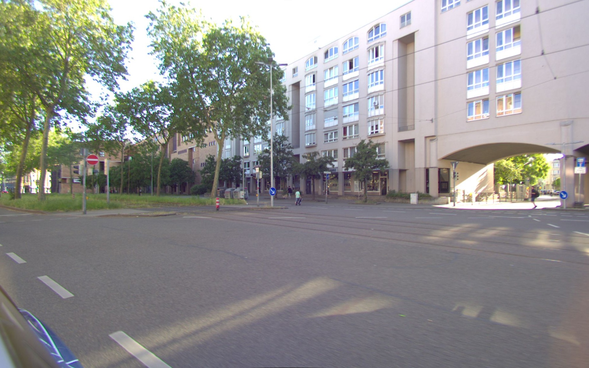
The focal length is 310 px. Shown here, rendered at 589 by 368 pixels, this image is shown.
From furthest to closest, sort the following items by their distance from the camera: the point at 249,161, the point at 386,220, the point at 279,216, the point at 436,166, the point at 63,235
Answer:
the point at 249,161
the point at 436,166
the point at 279,216
the point at 386,220
the point at 63,235

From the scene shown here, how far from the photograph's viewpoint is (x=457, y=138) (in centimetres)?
2856

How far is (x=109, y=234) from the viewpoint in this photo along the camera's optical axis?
31.2ft

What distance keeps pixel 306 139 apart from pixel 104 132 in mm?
30017

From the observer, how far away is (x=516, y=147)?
30152mm

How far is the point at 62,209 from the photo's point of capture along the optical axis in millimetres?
19253

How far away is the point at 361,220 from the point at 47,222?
45.8ft

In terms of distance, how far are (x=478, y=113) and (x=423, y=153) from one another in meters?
5.87

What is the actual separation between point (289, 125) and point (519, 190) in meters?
36.3

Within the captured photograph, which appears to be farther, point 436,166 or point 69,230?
point 436,166

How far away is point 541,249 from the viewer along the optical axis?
23.1ft

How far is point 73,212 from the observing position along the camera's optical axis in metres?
19.0

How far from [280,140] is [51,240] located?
112ft

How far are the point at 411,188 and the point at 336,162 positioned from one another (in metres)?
10.2

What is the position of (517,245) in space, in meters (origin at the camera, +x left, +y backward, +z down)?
(-5.57, -7.47, 1.48)

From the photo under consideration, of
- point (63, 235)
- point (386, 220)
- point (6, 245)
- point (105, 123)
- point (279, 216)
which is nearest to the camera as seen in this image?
point (6, 245)

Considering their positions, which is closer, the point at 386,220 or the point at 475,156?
the point at 386,220

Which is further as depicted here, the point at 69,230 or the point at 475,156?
the point at 475,156

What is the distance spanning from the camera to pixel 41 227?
457 inches

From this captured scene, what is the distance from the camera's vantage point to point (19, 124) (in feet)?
106

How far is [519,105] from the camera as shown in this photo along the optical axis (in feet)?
86.4

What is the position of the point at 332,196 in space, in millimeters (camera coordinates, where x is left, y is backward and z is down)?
(-5450, -39615, 1688)

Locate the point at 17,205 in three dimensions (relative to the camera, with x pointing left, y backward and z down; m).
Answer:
(20.86, -23.46, 1.70)
